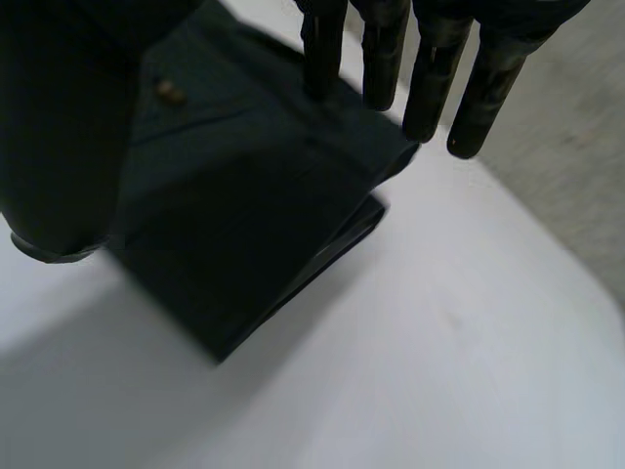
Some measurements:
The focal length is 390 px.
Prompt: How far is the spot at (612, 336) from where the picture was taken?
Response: 19.5 inches

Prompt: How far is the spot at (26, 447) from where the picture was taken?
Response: 4.8 inches

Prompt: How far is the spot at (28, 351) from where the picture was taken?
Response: 5.4 inches

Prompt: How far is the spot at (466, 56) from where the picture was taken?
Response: 22.0 inches

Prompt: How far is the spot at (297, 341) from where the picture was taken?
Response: 8.2 inches

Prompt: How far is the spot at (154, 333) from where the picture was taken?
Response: 6.6 inches

